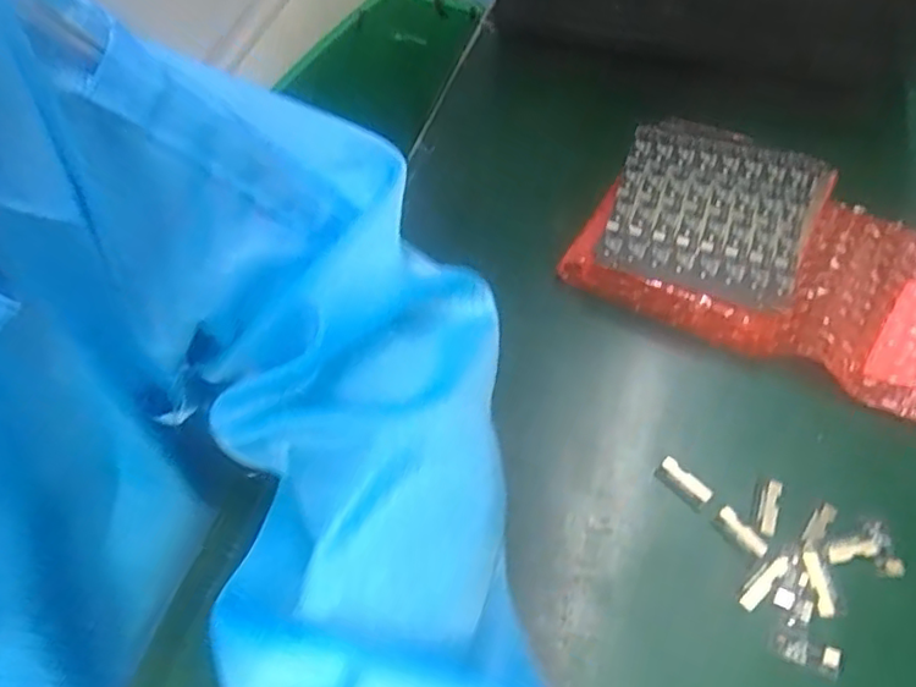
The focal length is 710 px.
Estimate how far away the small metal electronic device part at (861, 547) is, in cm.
29.0
